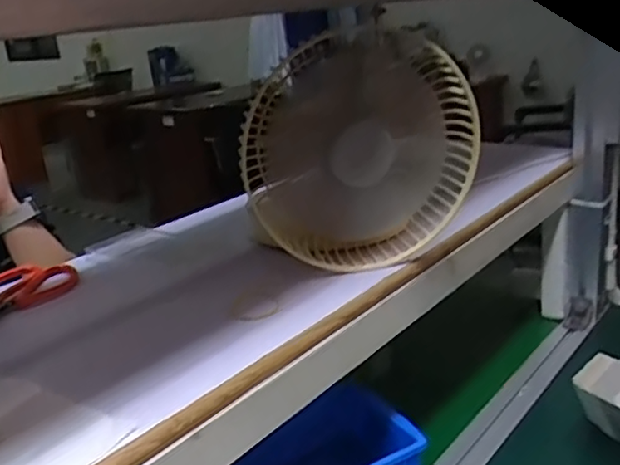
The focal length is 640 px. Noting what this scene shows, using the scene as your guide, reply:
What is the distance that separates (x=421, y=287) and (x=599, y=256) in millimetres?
358

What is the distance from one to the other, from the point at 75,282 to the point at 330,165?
9.86 inches

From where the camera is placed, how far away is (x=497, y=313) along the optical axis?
952mm

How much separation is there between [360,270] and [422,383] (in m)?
0.577

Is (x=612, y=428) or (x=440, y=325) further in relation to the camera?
(x=440, y=325)

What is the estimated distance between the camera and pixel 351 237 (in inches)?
22.44

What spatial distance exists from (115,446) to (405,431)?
33.4 centimetres

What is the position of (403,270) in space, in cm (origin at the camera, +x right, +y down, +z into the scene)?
(7.9, 3.2, 54.3)

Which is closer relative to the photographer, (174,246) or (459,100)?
(459,100)

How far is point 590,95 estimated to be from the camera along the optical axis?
802 mm

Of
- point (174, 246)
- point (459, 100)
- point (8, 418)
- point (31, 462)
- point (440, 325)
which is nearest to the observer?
point (31, 462)

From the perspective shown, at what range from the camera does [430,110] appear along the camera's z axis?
533mm

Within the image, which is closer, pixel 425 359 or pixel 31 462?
pixel 31 462

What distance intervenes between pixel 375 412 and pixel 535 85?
239.9cm

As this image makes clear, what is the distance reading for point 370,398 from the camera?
62.8cm

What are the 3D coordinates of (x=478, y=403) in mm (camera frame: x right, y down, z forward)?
(269, 273, 1023)

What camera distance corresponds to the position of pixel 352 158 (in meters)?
0.526

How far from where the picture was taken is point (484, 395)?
1.010 metres

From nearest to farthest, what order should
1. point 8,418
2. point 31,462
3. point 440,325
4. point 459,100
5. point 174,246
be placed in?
point 31,462 < point 8,418 < point 459,100 < point 174,246 < point 440,325

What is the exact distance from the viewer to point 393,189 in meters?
0.556

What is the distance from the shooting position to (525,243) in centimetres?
88.0

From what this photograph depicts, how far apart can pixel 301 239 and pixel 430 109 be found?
15.5cm

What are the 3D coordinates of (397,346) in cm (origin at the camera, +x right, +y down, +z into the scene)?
(14.6, 19.0, 106.5)
